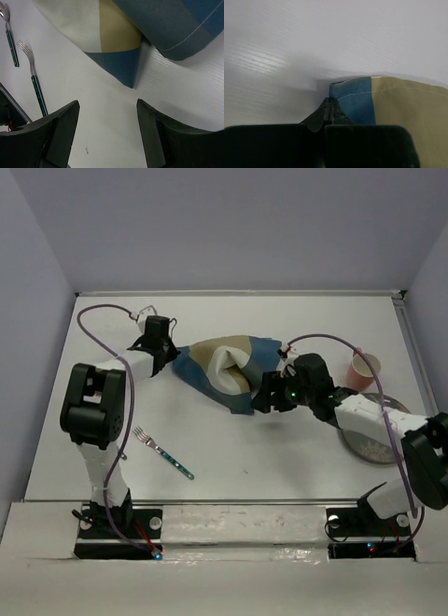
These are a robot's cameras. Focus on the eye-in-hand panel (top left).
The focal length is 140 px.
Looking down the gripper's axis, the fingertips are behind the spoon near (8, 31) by 0.296 metres.
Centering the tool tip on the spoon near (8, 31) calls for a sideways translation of 0.296 metres left.
